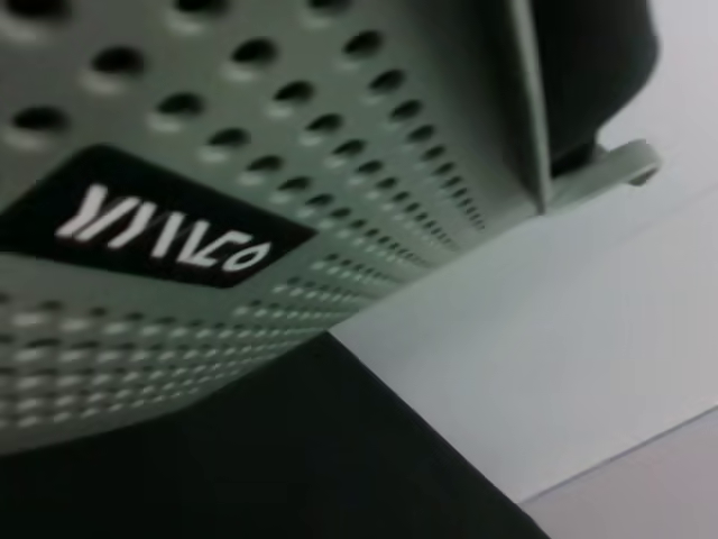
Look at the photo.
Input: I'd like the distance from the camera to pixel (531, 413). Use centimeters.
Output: The depth is 78.1 cm.
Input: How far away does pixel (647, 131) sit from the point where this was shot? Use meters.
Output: Pixel (647, 131) sits about 0.549 m away.
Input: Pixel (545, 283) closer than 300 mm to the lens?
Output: No
